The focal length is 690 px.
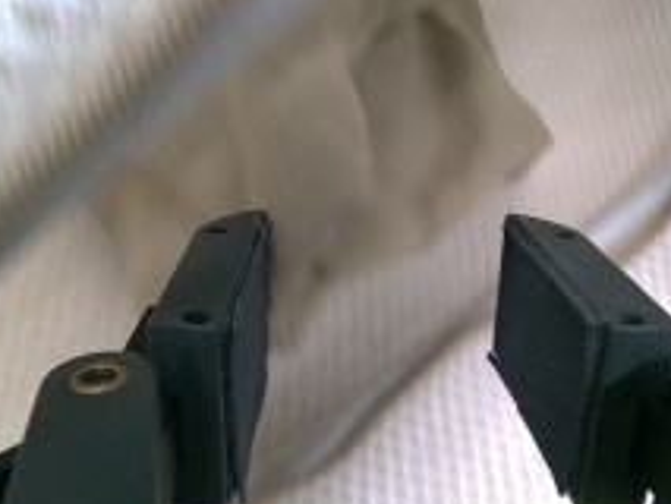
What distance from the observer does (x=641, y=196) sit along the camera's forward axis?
19.1cm

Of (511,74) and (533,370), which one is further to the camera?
(511,74)

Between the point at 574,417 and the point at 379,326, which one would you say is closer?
the point at 574,417

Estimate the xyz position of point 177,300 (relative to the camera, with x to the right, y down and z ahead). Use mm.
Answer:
(-18, 6, 78)

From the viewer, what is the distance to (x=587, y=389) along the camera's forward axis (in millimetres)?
72

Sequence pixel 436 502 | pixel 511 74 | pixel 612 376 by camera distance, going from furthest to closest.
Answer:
pixel 511 74
pixel 436 502
pixel 612 376

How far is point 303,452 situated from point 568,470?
7.7 centimetres

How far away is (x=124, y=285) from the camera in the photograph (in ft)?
0.50

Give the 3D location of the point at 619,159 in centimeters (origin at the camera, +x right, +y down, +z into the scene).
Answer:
(8.1, -2.7, 19.6)

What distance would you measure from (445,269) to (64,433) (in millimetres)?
116

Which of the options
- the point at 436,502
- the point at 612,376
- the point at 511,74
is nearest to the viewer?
the point at 612,376

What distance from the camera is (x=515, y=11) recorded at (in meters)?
0.21

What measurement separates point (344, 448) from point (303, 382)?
17 millimetres

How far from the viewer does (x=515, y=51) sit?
0.21 meters

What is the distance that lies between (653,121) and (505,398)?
0.338 feet

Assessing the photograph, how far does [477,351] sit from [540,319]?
78mm

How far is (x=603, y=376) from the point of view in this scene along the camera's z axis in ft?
0.23

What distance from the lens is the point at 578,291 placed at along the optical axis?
0.254ft

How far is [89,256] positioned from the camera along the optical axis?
155 millimetres

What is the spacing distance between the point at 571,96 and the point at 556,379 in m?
0.14

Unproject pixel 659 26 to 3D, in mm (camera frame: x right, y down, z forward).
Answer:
(105, -73, 222)

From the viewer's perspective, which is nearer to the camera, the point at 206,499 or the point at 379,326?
the point at 206,499

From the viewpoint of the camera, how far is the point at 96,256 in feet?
0.51
